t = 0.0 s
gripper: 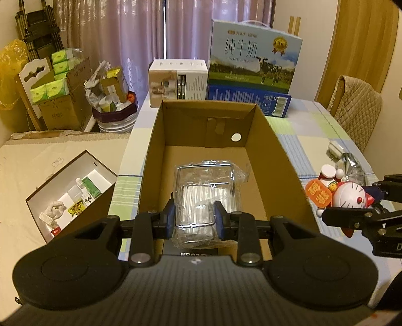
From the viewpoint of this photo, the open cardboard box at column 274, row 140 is 31.8 cm away.
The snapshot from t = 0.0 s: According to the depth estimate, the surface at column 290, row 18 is 81.3 cm from the camera.
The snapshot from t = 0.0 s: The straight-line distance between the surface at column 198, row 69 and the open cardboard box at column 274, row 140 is 34.2 cm.
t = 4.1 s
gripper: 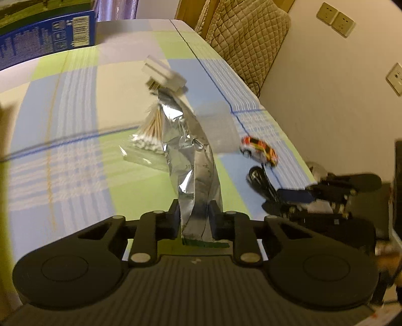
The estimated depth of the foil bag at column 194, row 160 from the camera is 13.2 cm.
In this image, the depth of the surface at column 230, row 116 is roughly 31.1 cm.
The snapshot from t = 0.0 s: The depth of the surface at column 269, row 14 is 105.7 cm.
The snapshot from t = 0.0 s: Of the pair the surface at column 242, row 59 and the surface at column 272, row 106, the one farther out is the surface at column 272, row 106.
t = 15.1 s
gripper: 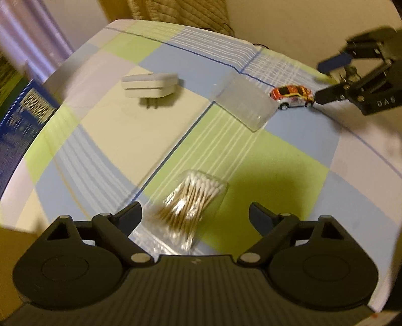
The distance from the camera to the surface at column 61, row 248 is 5.4 cm.
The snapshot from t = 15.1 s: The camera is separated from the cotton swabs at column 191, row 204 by 18.1 cm.
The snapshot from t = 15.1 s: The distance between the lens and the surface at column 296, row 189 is 18.5 cm.
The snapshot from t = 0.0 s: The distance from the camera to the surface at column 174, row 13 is 113.0 cm.
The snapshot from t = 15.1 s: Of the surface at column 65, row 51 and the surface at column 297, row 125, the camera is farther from the surface at column 65, row 51.
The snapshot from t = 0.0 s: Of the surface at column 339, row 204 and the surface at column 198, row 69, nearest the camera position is the surface at column 339, row 204.
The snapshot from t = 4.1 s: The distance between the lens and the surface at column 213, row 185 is 13.6 cm.
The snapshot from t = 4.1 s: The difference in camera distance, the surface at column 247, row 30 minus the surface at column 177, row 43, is 17.4 cm.
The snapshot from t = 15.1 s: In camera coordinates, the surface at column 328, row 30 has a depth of 44.6 cm.
